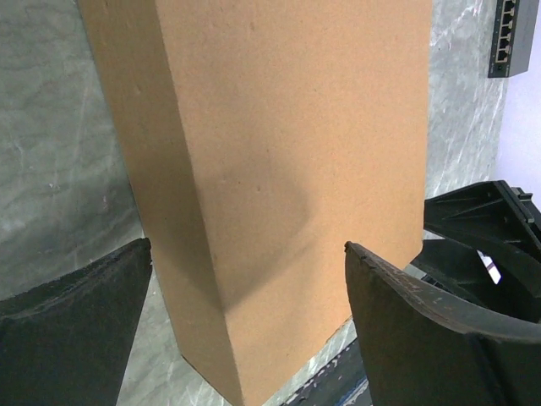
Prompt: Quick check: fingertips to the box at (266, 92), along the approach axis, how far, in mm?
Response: 38 mm

